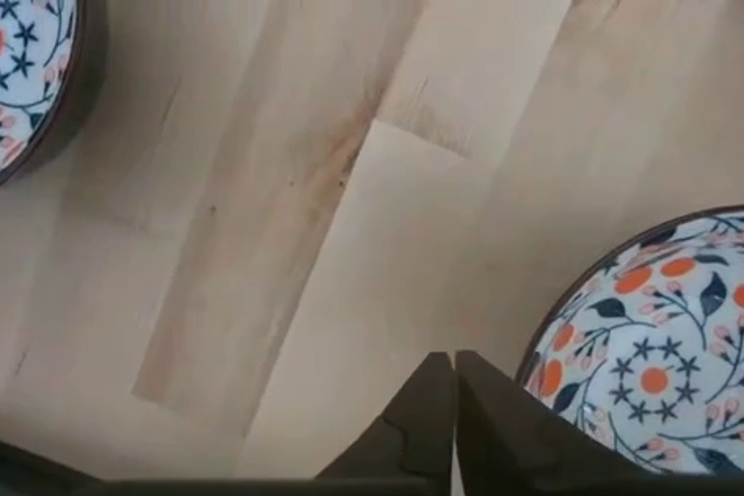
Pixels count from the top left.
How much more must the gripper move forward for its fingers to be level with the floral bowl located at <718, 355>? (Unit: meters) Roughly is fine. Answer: 0.06 meters.
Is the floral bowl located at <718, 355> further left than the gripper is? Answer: No.
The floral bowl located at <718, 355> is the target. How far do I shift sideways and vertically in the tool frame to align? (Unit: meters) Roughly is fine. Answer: Right 0.10 meters, then down 0.03 meters.
